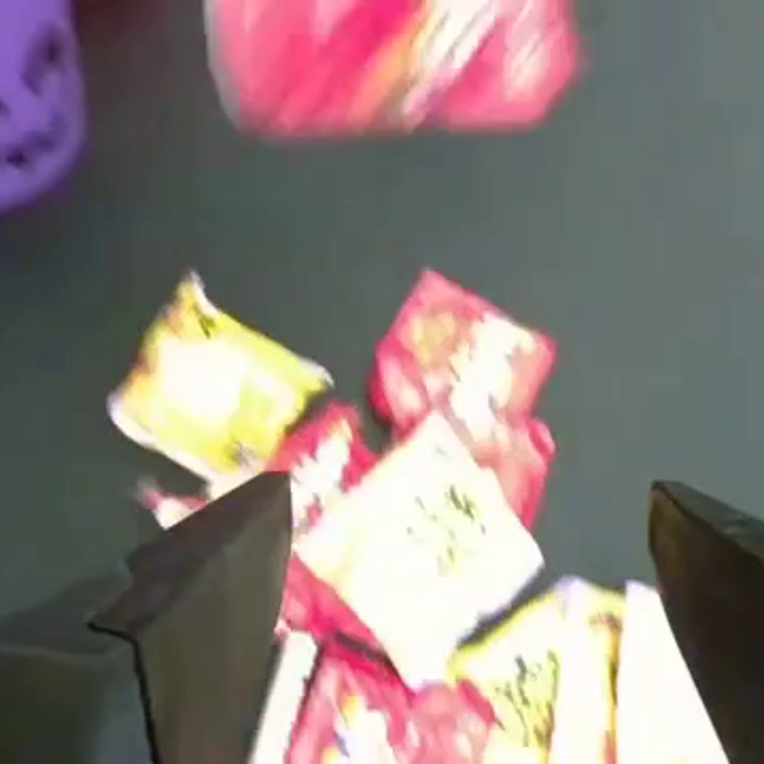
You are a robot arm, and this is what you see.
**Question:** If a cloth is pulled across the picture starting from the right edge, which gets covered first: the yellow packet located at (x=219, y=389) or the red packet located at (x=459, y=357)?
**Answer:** the red packet

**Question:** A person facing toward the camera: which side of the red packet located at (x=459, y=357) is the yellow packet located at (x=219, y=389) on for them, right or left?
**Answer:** right

